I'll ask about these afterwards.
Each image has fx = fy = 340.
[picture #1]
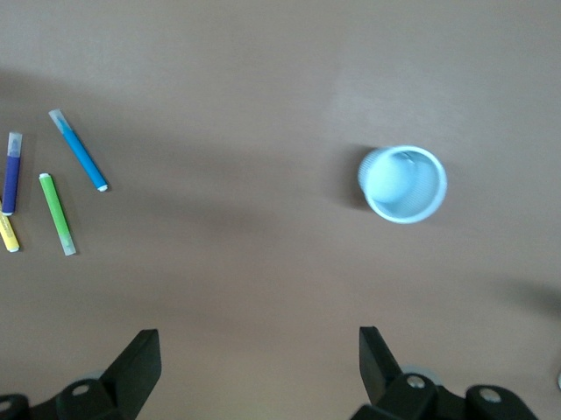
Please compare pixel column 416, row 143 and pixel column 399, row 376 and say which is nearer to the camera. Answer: pixel column 399, row 376
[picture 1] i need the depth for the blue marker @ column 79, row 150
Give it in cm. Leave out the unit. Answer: 48.7
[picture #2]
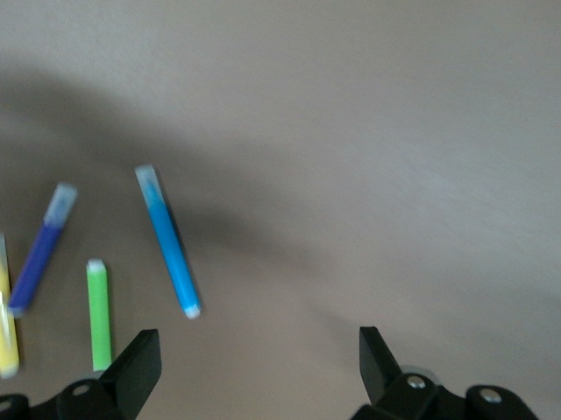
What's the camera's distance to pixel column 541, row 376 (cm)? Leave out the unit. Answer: 28.0
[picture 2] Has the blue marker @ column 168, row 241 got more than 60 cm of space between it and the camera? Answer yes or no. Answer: no
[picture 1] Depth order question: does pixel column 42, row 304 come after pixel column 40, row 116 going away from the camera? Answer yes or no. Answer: yes
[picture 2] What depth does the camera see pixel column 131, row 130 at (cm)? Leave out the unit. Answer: 28.0
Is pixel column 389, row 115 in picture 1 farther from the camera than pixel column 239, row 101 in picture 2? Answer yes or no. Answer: yes
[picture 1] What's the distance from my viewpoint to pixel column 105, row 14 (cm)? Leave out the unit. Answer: 45.7
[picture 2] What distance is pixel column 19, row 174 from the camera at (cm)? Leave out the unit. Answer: 29.0
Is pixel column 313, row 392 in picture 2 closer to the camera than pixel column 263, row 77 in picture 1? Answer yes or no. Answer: yes
